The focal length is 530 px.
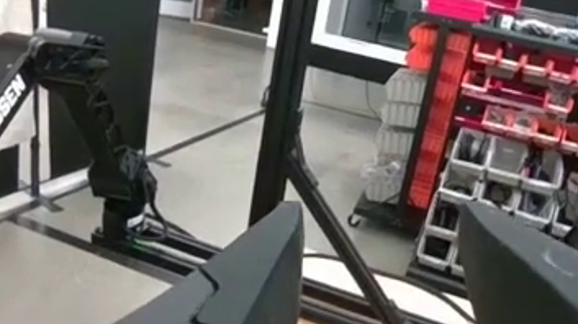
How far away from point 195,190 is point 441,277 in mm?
1496

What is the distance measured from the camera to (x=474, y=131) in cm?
226.9

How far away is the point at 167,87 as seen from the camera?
480.0 centimetres

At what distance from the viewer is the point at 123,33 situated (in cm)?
300.9

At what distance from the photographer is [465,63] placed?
7.730ft

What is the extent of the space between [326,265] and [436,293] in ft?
0.619

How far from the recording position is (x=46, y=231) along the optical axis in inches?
98.91

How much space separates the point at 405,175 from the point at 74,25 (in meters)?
1.848

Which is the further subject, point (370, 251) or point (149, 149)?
point (149, 149)

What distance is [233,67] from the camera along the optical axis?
5345 millimetres

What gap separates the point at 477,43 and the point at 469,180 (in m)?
0.628

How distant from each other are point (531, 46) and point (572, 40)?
160mm

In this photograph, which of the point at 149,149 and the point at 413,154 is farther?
the point at 149,149

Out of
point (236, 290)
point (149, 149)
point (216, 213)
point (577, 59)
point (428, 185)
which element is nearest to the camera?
point (236, 290)

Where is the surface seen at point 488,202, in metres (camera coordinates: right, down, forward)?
(0.867, 0.173, 2.233)

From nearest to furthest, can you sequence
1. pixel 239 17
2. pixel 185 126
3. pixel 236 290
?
pixel 236 290, pixel 185 126, pixel 239 17

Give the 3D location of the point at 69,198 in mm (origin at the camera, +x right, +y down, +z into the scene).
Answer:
(-1131, 187, 2846)

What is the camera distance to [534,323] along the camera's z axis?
7.4cm

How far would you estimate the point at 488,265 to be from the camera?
89 millimetres

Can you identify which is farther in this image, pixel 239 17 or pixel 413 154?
pixel 239 17

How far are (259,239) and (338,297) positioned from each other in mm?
737

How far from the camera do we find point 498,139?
7.203 feet

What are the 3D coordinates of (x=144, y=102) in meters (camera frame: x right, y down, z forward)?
(-0.892, -0.378, 3.367)
